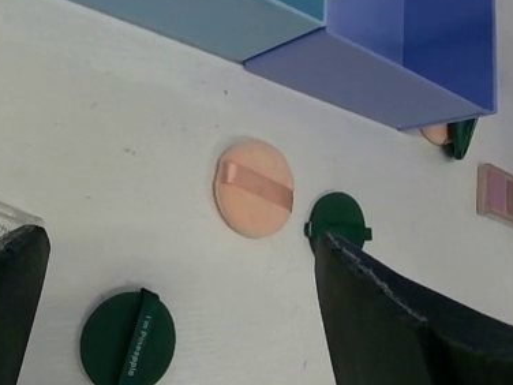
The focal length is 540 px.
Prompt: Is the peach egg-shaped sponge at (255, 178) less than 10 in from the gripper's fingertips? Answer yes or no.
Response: yes

